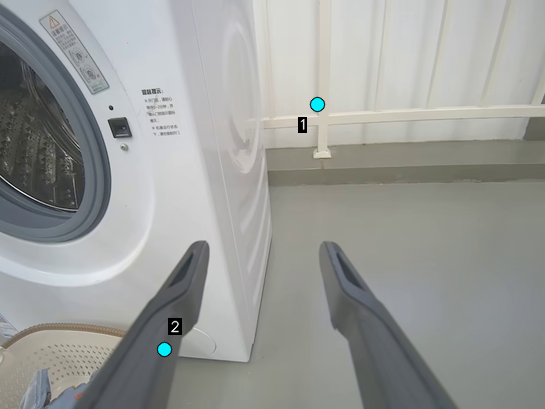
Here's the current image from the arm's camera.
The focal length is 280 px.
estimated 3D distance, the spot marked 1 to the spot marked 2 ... 108.1 cm.
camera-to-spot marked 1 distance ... 104.8 cm.
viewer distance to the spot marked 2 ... 6.2 cm.
